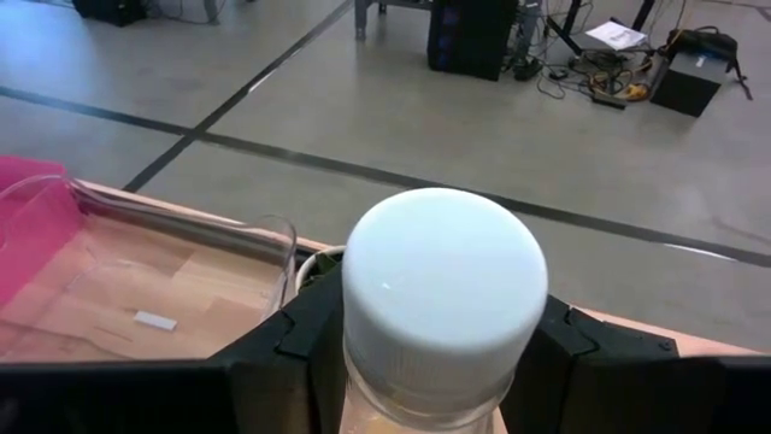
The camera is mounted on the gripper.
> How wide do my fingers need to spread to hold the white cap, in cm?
2.7cm
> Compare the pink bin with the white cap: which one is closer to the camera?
the white cap
